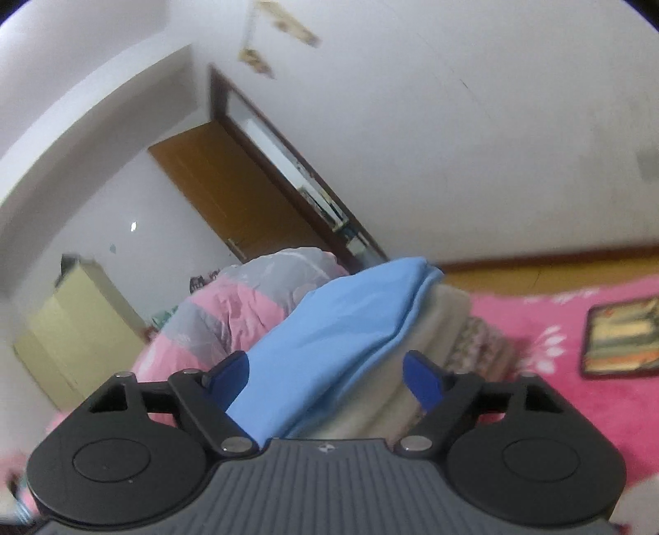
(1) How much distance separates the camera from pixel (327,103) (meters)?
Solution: 1.27
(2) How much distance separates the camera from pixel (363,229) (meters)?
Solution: 1.99
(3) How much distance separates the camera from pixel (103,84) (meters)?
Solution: 1.37
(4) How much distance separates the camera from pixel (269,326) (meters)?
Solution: 0.82
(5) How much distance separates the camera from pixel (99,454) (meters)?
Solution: 0.04
